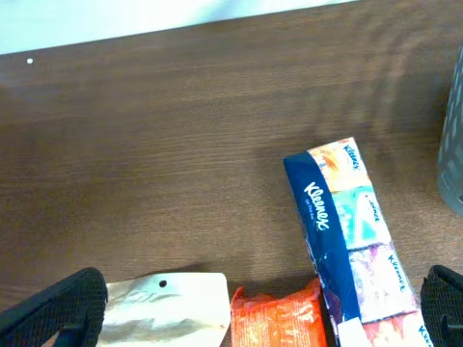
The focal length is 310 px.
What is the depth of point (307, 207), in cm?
28.0
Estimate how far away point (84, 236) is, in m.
0.361
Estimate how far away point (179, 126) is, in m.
0.408
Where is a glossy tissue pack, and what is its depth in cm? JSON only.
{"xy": [371, 303], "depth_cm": 24.1}
